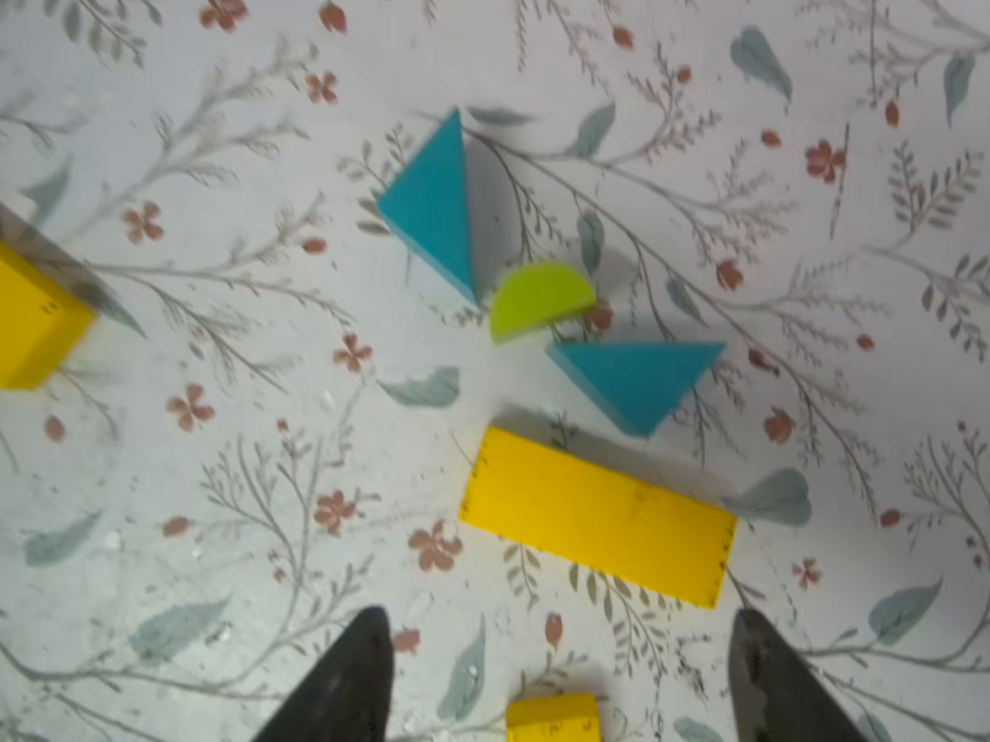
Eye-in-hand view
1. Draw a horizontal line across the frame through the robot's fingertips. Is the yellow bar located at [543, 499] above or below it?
Above.
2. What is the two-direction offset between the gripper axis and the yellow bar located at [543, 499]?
Left 7 mm; down 42 mm.
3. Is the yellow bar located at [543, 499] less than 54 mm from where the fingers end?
No.
